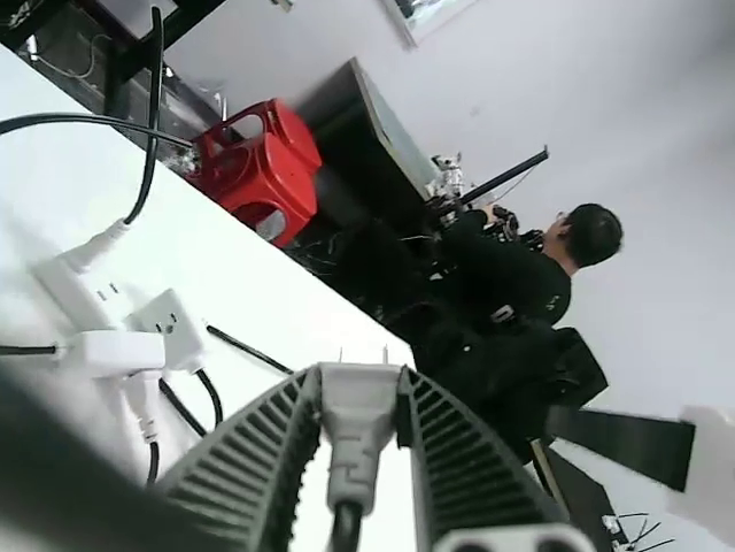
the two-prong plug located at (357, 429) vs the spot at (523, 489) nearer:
The spot at (523, 489)
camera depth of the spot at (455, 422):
0.11 m
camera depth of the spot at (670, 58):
1.99 m
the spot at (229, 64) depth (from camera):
1.71 m
